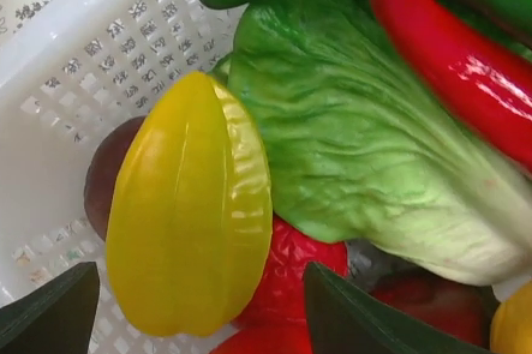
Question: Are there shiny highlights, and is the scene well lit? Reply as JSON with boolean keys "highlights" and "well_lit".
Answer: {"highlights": true, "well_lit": true}

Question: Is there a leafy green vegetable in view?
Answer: Yes, a leafy green vegetable with a pale stem is in view.

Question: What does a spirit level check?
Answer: Whether a surface is level or plumb

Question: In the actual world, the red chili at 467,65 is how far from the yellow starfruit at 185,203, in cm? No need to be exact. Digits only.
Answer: 9

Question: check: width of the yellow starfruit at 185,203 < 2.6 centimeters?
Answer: no

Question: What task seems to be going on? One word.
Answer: Picking

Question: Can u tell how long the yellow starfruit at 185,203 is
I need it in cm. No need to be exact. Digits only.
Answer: 9

